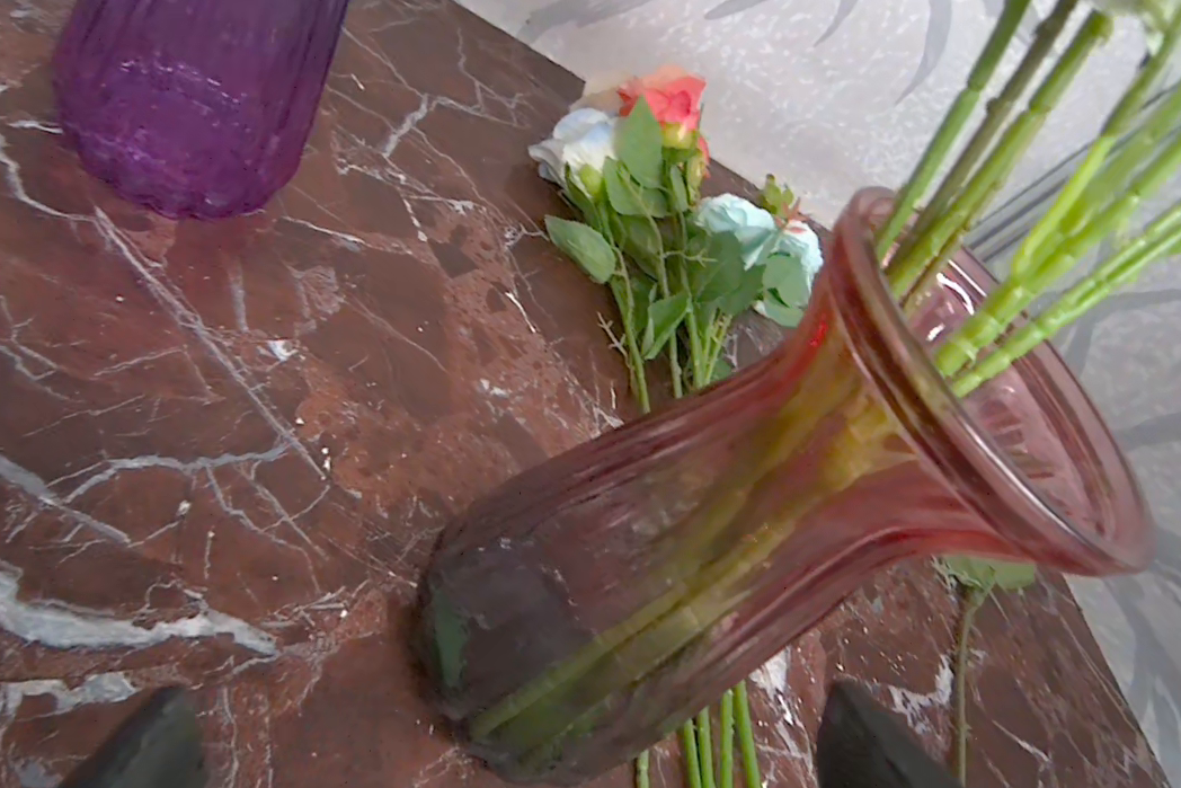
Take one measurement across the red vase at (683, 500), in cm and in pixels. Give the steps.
Actual size: about 21.8 cm
Opposite edges: (420, 601), (1057, 358)
Size in the image = sqrt((1057 - 420)^2 + (601 - 358)^2) = 682 px
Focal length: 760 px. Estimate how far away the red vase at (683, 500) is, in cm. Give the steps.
Distance = focal length * actual size / size in the image = 760 * 21.8 / 682 = 24.3 cm
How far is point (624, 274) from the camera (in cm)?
49.6
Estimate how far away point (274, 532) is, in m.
0.29
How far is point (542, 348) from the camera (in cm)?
43.9
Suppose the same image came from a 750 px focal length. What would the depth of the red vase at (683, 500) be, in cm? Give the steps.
Distance = focal length * actual size / size in the image = 750 * 21.8 / 682 = 24.0 cm
